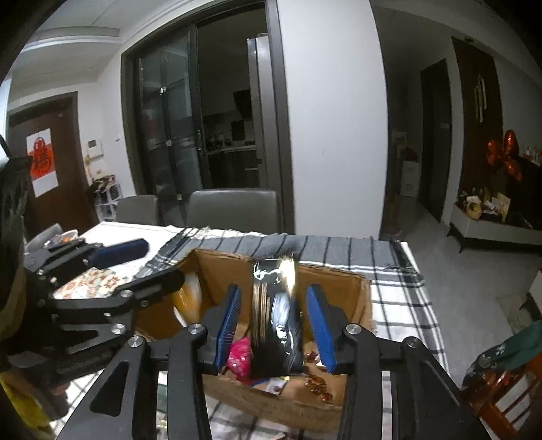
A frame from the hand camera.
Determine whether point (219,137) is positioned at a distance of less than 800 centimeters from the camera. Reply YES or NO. YES
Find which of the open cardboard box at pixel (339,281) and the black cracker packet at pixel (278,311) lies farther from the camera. The open cardboard box
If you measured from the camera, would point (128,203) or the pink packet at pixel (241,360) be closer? The pink packet at pixel (241,360)
